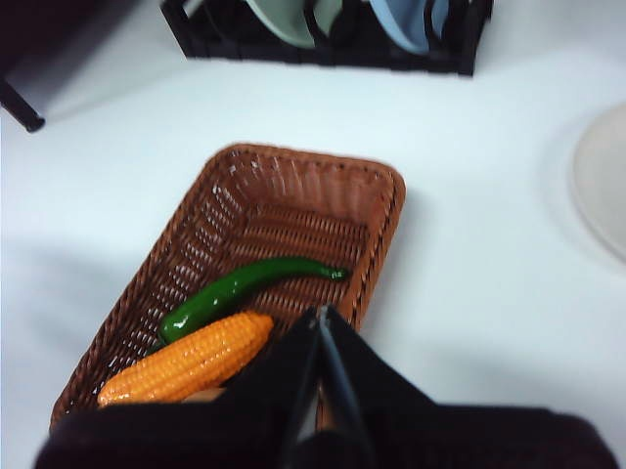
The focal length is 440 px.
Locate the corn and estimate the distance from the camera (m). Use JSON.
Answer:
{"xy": [192, 360], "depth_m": 0.323}

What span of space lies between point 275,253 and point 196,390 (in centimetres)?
14.1

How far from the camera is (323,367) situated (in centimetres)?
11.5

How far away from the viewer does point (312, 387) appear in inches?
4.21

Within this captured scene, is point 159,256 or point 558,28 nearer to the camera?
point 159,256

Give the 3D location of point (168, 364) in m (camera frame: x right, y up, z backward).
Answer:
(-0.111, -0.096, -0.323)

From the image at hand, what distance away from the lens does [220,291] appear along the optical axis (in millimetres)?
365

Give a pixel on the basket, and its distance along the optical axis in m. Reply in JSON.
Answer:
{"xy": [245, 195], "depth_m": 0.447}

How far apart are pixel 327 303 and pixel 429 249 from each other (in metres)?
0.107

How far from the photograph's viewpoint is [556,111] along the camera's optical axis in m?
0.457

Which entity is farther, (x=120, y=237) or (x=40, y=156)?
(x=40, y=156)

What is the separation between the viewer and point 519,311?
35.5 cm

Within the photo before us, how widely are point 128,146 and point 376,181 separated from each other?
35.1 cm

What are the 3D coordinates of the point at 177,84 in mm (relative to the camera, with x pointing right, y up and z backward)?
(-199, 207, -614)

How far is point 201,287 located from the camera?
15.95 inches

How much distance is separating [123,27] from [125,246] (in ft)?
1.467

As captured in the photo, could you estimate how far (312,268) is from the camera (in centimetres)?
38.0

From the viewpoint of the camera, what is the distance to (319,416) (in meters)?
0.214

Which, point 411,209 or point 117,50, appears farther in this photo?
point 117,50

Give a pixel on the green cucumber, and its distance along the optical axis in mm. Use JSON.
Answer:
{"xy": [245, 291], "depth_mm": 370}
